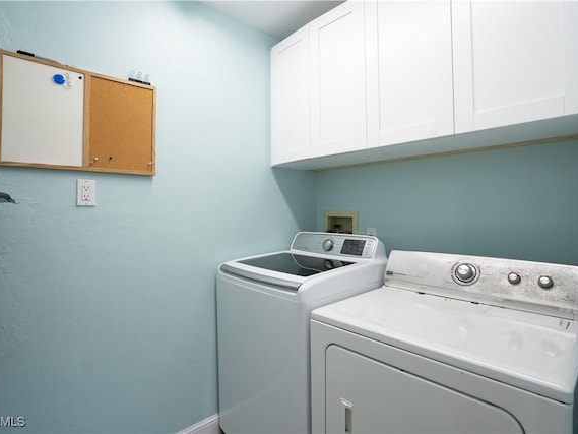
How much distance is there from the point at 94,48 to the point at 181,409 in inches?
75.1

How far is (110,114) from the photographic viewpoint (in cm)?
140

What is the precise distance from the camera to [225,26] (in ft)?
5.99

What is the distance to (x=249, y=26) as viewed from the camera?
194cm

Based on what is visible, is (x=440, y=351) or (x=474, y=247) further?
(x=474, y=247)

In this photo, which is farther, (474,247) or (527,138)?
(474,247)

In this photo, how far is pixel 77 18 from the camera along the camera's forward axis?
4.36 feet

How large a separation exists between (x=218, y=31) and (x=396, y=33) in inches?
41.3

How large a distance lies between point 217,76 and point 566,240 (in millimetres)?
1948

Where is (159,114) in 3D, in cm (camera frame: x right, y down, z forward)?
(-69, -55, 157)

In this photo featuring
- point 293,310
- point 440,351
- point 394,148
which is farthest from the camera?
point 394,148

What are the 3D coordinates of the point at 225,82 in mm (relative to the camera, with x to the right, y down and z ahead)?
(-394, -821, 1820)

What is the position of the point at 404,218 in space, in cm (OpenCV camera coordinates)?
(71, 1, 187)

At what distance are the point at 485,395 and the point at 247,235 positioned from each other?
1.43 m

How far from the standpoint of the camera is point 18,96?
1193 millimetres

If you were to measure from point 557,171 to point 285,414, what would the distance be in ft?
5.28

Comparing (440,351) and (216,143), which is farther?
(216,143)

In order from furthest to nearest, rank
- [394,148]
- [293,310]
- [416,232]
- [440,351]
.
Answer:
[416,232], [394,148], [293,310], [440,351]

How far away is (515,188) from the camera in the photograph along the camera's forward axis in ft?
4.83

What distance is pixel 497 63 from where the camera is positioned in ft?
3.69

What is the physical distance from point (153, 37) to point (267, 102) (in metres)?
0.76

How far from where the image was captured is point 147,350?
5.06 ft

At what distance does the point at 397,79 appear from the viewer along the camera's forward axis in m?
1.38
